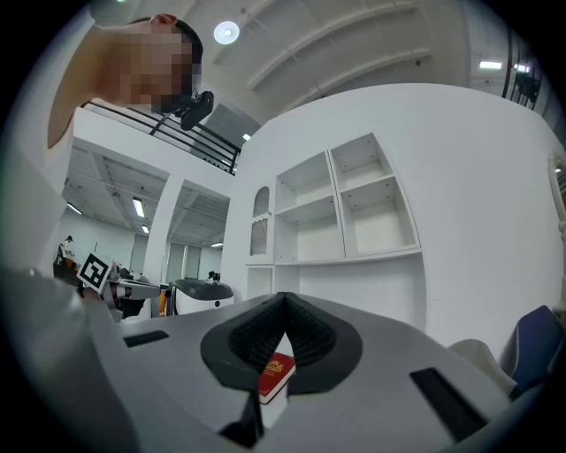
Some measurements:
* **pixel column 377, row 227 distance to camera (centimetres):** 66.2
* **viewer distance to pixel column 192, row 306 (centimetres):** 83.4
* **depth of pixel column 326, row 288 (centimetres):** 76.3
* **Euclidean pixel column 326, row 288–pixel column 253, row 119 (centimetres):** 435.8
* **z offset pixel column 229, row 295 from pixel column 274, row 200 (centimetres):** 23.9
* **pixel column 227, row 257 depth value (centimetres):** 166.7
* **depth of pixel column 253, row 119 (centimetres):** 314.8
